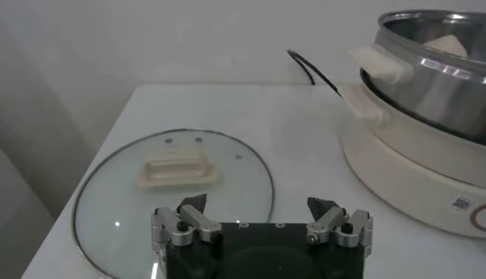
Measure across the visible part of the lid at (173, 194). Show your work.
Real span ~ 28.4 cm
Endpoints: (76, 243), (256, 153)
Span in pixels = sqrt((256 - 76)**2 + (243 - 153)**2) = 201 px
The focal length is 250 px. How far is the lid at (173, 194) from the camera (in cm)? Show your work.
Depth = focal length * real span / span in pixels = 250 * 28.4 / 201 = 35.3 cm
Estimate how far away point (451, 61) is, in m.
0.25
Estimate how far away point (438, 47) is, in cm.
38.4
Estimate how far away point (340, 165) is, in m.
0.43
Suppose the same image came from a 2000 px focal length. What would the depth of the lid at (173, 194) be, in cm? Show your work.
Depth = focal length * real span / span in pixels = 2000 * 28.4 / 201 = 282.6 cm
